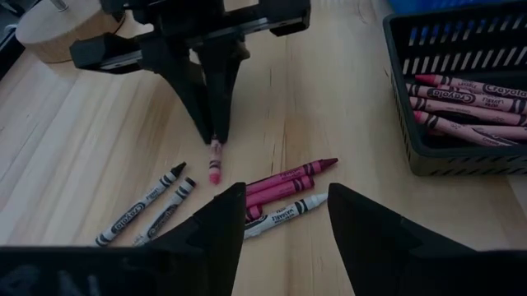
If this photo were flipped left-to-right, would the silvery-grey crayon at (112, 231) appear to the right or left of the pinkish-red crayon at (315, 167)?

Right.

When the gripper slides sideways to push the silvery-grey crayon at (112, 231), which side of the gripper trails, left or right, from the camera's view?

Right.

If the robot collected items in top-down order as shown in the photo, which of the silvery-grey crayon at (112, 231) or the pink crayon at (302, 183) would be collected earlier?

The pink crayon.

